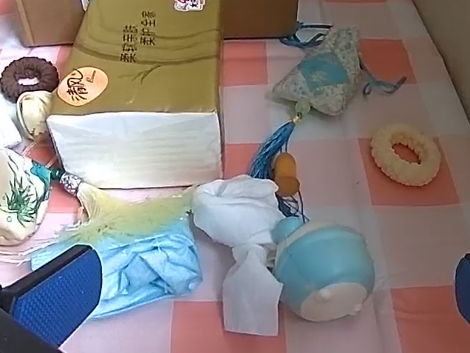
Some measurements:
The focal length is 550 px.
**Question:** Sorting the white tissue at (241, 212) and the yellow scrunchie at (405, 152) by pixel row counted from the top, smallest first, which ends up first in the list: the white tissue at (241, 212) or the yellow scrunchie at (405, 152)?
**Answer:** the yellow scrunchie

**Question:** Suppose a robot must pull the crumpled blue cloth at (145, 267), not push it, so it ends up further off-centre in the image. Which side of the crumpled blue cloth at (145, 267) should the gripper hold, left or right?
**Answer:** left

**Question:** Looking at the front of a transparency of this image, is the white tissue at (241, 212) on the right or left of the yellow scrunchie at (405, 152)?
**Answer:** left

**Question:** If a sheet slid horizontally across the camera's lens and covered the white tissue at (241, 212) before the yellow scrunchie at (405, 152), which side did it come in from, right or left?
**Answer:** left

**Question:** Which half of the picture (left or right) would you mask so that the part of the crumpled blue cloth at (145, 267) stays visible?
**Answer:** right

